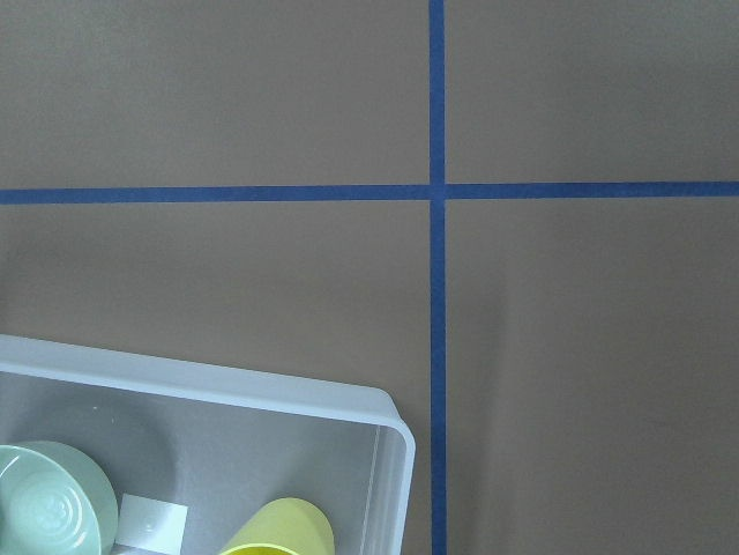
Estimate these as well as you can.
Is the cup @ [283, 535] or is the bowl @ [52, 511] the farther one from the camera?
The bowl.

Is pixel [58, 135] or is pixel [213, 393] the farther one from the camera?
Pixel [58, 135].

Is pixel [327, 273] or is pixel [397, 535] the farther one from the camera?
Pixel [327, 273].

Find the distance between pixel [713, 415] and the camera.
About 34.9 centimetres.

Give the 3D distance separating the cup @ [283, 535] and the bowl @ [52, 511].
About 18.6 centimetres.

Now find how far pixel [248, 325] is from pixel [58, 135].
About 18.1 centimetres.

